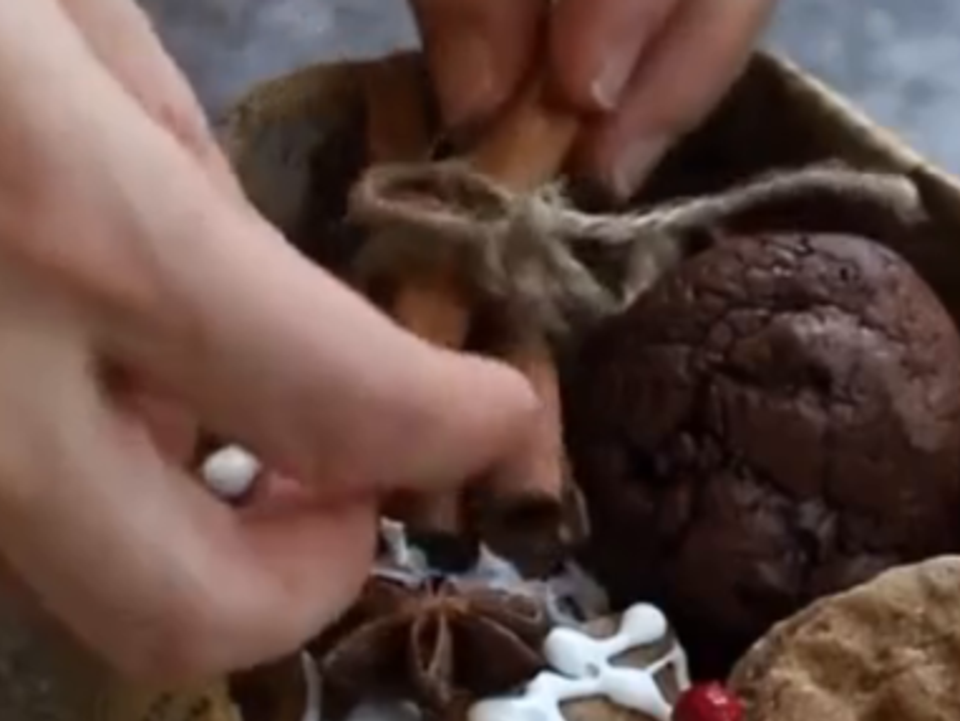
What's the distance between the bundle of cinnamon sticks at column 447, row 318 and the star anise at column 434, row 644, in cm? -> Around 5.4 centimetres.
How far does the camera sit from the jute twine at column 565, row 238, in cm? -> Around 62.1 centimetres.
